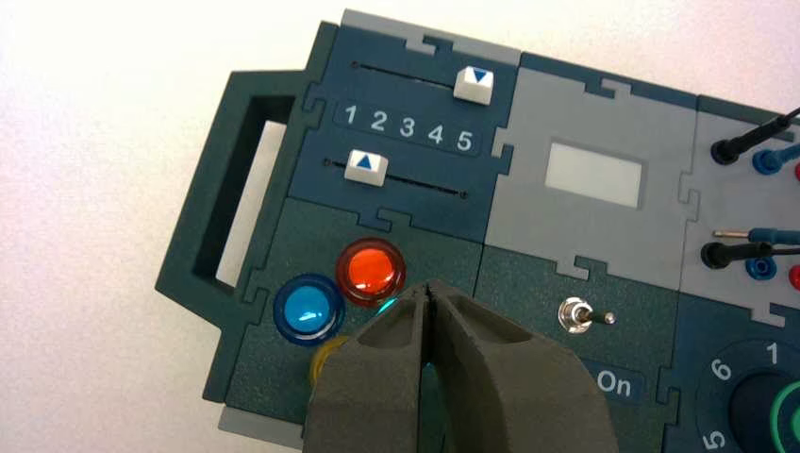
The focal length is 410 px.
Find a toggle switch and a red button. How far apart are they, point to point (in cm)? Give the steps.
Toggle switch: at (578, 316), depth ~ 19.1 cm
Red button: at (371, 270), depth ~ 18.8 cm
Difference in the image plane ~ 9.9 cm
Depth difference = 19.1 - 18.8 = 0.3 cm
Total distance = sqrt(difference in the image plane**2 + depth difference**2) = sqrt(9.9**2 + 0.3**2) = 9.9 cm
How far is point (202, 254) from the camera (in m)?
0.199
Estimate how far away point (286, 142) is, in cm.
20.6
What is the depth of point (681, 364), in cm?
19.3
